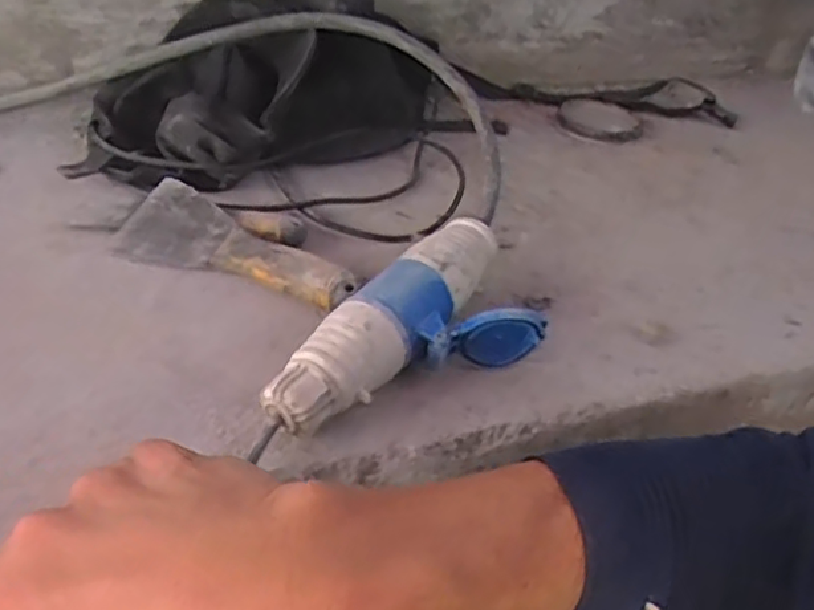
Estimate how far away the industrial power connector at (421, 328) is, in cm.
42.5
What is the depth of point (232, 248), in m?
0.50
